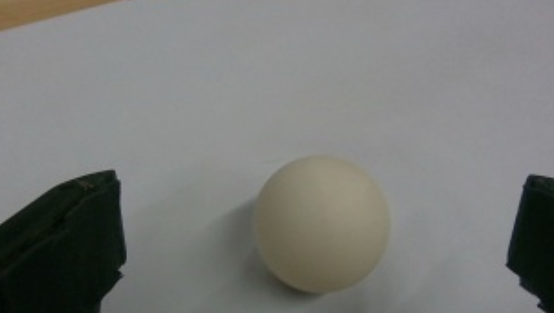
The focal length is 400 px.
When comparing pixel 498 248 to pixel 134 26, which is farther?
pixel 134 26

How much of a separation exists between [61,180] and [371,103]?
13.5cm

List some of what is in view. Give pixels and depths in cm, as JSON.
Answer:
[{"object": "cream ball", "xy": [321, 224], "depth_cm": 10.1}]

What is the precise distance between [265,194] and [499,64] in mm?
184

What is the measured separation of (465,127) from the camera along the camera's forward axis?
18.5 centimetres

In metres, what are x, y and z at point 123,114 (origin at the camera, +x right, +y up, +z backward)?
(-0.064, 0.018, -0.167)

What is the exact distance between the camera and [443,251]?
138 mm

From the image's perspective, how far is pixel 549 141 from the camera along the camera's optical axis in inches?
7.25

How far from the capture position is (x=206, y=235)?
5.22 inches

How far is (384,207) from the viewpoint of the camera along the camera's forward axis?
0.369ft

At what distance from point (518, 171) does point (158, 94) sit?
0.16 metres

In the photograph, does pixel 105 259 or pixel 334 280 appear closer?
pixel 105 259

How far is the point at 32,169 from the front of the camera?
144 mm

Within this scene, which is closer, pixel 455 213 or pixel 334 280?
pixel 334 280

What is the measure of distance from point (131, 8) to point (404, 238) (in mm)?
190

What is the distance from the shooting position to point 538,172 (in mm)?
170

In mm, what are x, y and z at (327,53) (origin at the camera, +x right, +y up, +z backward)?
(27, 54, -214)

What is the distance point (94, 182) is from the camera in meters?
0.08
